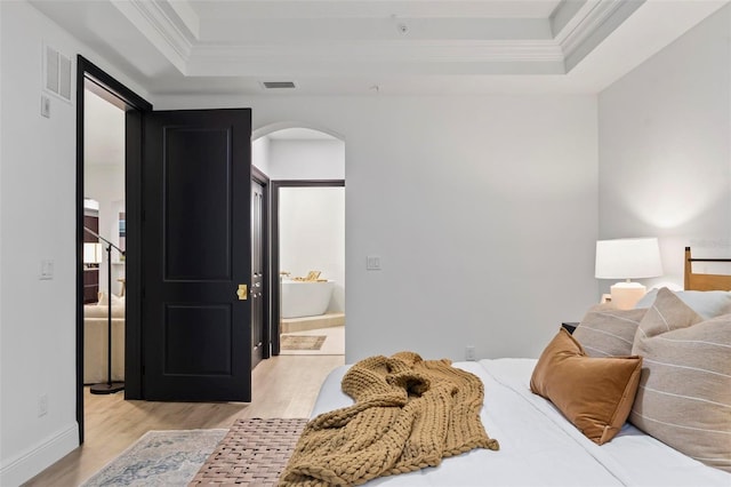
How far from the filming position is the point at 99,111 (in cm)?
530

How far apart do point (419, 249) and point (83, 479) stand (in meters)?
2.79

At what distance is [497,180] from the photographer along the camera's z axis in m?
4.39

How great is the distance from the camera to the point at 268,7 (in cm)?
368

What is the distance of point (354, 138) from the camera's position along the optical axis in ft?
14.4

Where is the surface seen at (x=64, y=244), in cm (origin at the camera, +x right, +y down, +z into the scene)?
(-176, 0, 306)

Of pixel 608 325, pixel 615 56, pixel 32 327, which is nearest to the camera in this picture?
pixel 608 325

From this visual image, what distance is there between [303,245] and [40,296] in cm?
652

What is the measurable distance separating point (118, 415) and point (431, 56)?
3489mm

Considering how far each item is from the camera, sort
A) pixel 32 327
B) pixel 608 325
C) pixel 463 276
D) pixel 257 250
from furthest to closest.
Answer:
1. pixel 257 250
2. pixel 463 276
3. pixel 32 327
4. pixel 608 325

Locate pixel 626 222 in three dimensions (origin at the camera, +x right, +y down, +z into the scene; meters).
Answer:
(1.98, -0.16, 3.97)

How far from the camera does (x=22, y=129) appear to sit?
272cm

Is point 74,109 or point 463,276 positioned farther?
point 463,276

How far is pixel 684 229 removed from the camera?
10.8ft

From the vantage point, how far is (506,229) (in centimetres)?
439

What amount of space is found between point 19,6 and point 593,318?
3.18 m

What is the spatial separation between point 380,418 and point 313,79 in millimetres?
2942

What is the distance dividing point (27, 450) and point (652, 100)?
433 centimetres

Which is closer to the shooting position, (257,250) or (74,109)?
(74,109)

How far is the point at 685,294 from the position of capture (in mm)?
2146

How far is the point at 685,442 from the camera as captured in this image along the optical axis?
1563mm

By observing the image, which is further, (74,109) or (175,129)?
(175,129)

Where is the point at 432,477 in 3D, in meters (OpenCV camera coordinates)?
(0.18, 0.64, 1.43)
